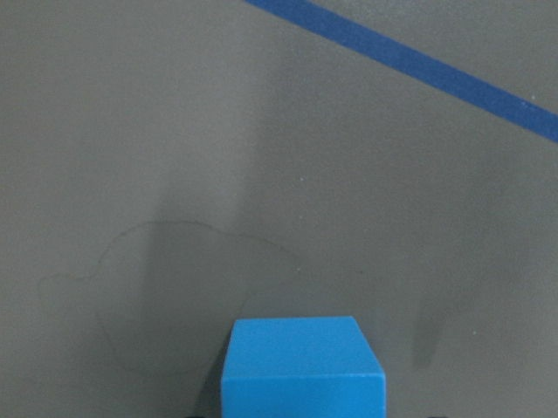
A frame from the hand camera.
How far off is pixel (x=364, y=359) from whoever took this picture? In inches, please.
5.2
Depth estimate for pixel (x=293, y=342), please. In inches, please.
5.8
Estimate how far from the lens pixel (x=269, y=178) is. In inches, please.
6.7
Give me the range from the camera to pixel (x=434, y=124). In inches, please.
6.6
